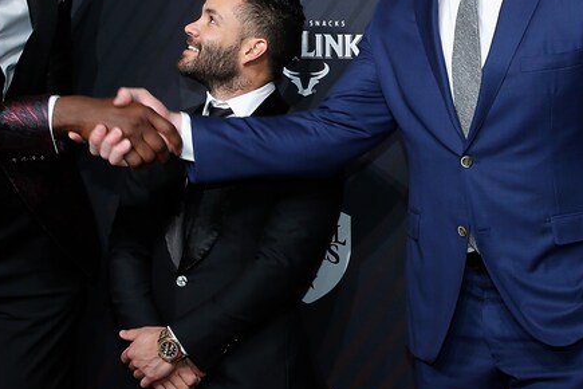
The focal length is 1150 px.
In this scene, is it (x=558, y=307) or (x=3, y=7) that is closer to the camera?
(x=558, y=307)

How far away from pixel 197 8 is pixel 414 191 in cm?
98

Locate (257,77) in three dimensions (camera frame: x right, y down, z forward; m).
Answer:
(-0.08, -0.27, 2.66)

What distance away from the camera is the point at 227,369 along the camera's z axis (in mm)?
2517

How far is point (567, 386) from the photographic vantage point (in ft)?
7.44

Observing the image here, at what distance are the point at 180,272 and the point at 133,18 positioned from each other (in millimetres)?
916

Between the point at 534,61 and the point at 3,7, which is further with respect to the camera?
the point at 3,7

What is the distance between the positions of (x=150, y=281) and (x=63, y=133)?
39 centimetres

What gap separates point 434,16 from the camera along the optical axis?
7.82 ft

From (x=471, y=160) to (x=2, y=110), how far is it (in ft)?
3.23

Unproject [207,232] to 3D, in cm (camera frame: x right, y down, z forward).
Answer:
(-18, 8, 255)

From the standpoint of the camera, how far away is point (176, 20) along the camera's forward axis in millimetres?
3134

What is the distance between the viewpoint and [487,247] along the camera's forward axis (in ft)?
7.48

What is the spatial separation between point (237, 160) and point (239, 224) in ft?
0.50

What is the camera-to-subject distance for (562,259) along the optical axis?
2258mm

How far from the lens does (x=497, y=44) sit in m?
2.25

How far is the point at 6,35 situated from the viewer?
268 centimetres

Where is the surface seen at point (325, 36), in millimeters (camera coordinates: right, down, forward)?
(87, -410, 2987)

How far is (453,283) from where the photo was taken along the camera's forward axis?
232 centimetres

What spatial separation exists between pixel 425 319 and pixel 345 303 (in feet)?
2.29
